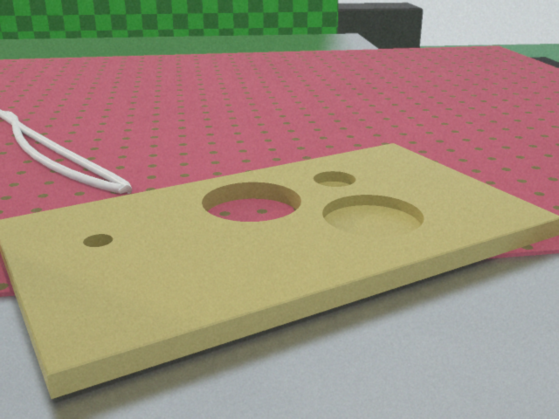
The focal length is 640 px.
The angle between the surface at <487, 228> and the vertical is 90°.
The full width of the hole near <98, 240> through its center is 1.1 centimeters.
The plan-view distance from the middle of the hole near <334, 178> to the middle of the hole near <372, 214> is 4.3 centimeters.
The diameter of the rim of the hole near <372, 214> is 4.3 centimeters.
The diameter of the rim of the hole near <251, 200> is 4.4 centimeters.
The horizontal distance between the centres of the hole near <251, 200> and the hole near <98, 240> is 7.0 centimeters.
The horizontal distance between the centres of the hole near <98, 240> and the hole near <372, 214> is 11.2 centimeters.
